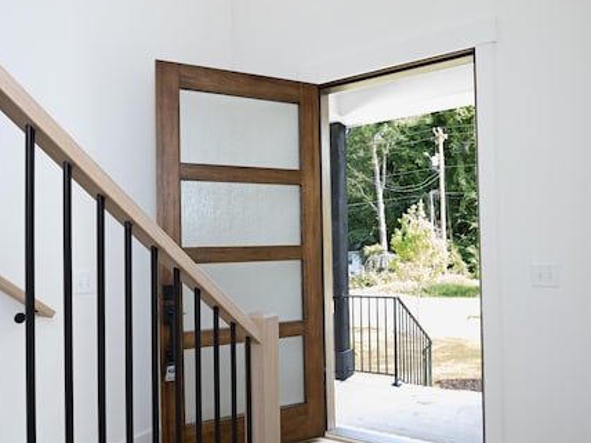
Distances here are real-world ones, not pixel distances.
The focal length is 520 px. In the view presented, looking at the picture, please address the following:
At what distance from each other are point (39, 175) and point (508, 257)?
7.37ft

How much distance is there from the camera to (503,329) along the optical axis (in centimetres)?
257

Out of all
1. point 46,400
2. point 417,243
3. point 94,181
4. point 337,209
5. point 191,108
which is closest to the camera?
point 94,181

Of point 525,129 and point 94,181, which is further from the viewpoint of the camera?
point 525,129

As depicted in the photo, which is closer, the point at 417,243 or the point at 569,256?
the point at 569,256

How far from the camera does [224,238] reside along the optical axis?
2906mm

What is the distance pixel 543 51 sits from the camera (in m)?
2.50

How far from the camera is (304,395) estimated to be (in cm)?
308

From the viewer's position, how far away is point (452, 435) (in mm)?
3316

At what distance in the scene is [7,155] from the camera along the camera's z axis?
226 centimetres

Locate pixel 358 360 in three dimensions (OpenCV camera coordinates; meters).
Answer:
(0.83, 1.85, 6.86)

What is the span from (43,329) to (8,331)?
14cm

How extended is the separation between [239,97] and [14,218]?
4.44 ft

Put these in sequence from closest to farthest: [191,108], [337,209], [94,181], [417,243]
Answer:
[94,181]
[191,108]
[337,209]
[417,243]

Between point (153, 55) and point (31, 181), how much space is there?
214 cm

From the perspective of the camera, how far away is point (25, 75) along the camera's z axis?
2.33m

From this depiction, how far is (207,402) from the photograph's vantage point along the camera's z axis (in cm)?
285

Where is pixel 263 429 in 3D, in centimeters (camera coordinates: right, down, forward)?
(-10, 66, 164)

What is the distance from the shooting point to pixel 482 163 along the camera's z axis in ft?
8.73

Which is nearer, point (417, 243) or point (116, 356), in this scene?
point (116, 356)

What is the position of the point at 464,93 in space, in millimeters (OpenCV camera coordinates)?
(1446, -1096, 4509)

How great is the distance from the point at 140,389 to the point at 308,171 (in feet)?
5.12

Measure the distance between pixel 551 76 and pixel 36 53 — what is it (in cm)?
238
